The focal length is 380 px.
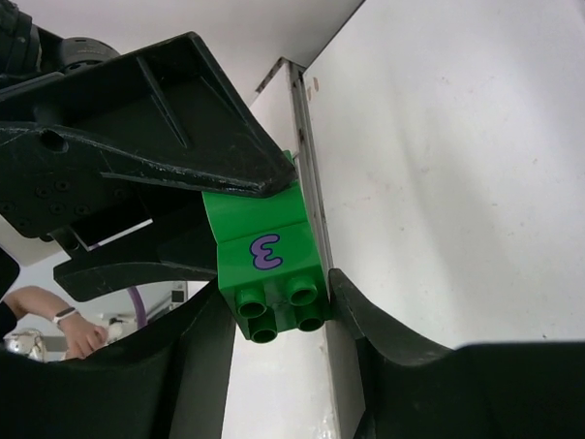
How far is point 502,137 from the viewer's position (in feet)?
1.076

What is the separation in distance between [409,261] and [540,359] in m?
0.372

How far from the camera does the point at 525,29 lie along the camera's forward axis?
0.326 m

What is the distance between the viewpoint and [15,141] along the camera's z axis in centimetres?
12.9

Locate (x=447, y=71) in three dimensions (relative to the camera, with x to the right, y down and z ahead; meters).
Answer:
(0.158, -0.151, 0.388)

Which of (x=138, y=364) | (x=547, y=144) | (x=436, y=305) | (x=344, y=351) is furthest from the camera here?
(x=436, y=305)

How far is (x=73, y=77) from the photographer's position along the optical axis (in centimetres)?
13.8

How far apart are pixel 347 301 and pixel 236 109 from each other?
0.077 m

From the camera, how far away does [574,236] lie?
27.0 cm

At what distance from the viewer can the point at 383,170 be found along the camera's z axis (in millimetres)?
442

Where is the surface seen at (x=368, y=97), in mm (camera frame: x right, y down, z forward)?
(96, -154, 485)

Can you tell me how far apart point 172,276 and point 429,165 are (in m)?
0.297

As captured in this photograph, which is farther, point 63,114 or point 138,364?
point 63,114

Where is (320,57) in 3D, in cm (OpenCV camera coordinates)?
(4.3, -25.1, 59.7)

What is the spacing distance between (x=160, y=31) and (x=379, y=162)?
1.388 ft

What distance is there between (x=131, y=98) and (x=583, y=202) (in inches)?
11.73

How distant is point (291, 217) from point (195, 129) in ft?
0.153

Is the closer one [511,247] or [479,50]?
[511,247]

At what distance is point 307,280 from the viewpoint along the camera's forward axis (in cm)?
11.5

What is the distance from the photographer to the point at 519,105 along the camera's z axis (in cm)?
32.0

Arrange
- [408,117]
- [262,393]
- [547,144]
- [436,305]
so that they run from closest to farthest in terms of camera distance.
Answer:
1. [547,144]
2. [436,305]
3. [408,117]
4. [262,393]

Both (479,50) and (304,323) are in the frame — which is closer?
(304,323)

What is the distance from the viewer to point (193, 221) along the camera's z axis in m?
0.188
